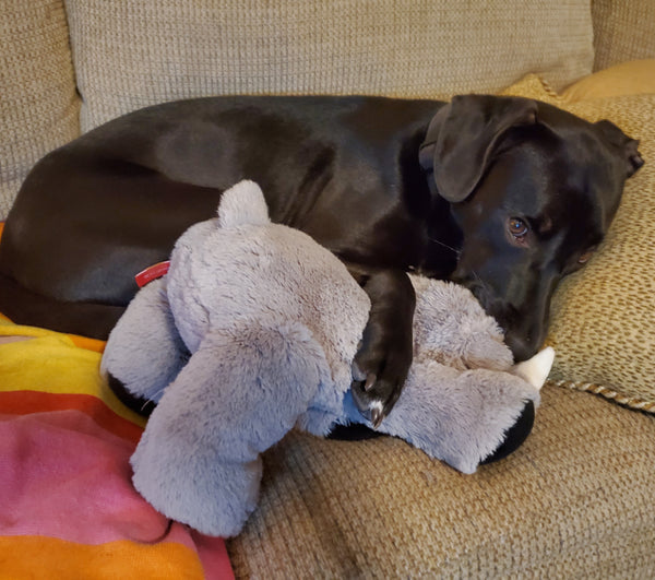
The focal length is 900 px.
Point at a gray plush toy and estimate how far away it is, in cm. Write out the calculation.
Pixel: (289, 365)
Edge pixels: (103, 362), (548, 368)
Size in pixels = sqrt((548 - 103)^2 + (368 - 362)^2) = 445 px
Real size ≈ 38.0 cm
Distance from the camera = focal length * real size / size in pixels = 900 * 38.0 / 445 = 76.9 cm
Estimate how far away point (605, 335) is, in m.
0.89
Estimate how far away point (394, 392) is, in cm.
79.7
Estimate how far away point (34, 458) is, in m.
0.74
